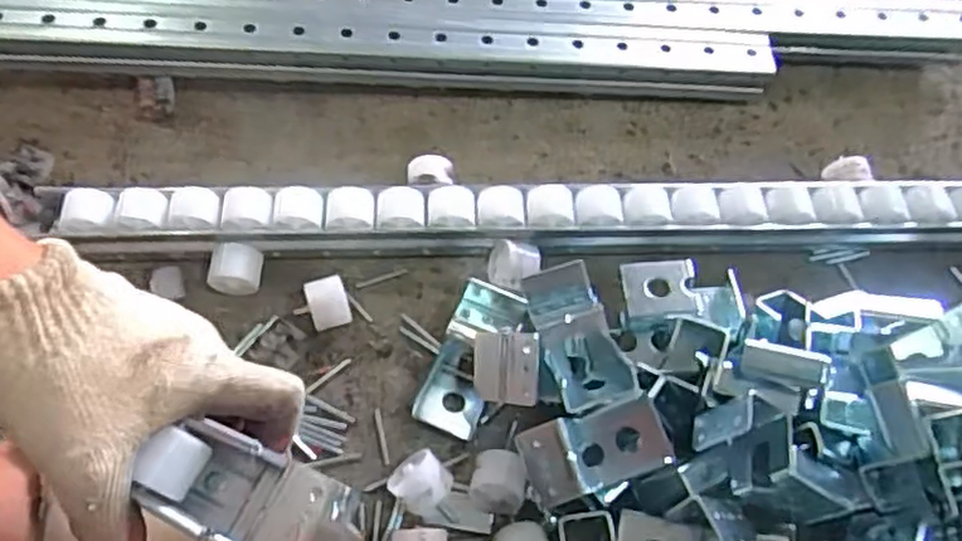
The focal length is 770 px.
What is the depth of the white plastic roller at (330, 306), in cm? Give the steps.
Edge pixels: (320, 278), (335, 327)
Physical size ≈ 3.6 cm
Apparent size = sqrt((335 - 320)^2 + (327 - 278)^2) = 51 px
Distance from the camera = focal length * physical size / apparent size = 770 * 3.6 / 51 = 54.4 cm
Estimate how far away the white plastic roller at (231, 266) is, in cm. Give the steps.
Edge pixels: (208, 269), (262, 269)
Physical size ≈ 3.8 cm
Apparent size = 262 - 208 = 54 px
Distance from the camera = focal length * physical size / apparent size = 770 * 3.8 / 54 = 54.2 cm
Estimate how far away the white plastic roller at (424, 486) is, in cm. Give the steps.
Edge pixels: (397, 466), (438, 510)
Physical size ≈ 3.8 cm
Apparent size = sqrt((438 - 397)^2 + (510 - 466)^2) = 60 px
Distance from the camera = focal length * physical size / apparent size = 770 * 3.8 / 60 = 48.8 cm
